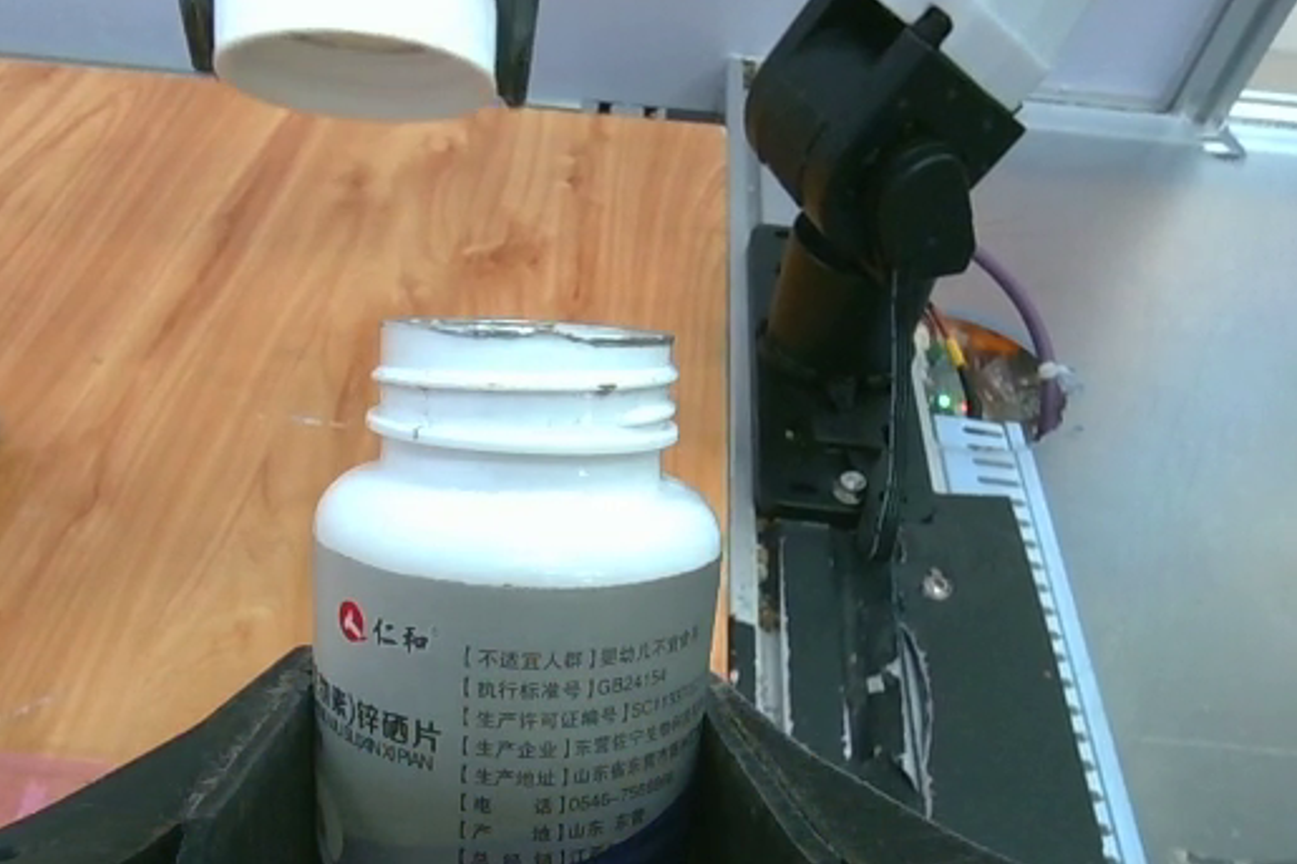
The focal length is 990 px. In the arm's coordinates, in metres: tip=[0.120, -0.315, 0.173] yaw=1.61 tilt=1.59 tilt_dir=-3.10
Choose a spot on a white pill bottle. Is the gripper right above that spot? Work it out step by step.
White pill bottle: at (517, 575)
Spot straight below the gripper: (509, 683)
Offset right in the picture ≈ 0.001 m
Offset up in the picture ≈ -0.020 m, ignoring height (the point only appears above the landing spot because of the viewpoint)
Picture right, in the arm's axes = (cos(yaw), sin(yaw)) = (cos(1.61), sin(1.61)) = (-0.039, 0.999)
Picture up, in the arm's axes = (-sin(yaw), cos(yaw)) = (-0.999, -0.039)
Move = offset right × picture right + offset up × picture up = 0.001 × (-0.039, 0.999) + (-0.020) × (-0.999, -0.039) = (0.020, 0.002) m
Target = tip + move = (0.120, -0.315) + (0.020, 0.002) = (0.140, -0.313) m
Distance to move = √(0.020² + 0.002²) = 0.02010 m
Lined up (within 0.02 m)? 0.02010 ≥ 0.02, so no
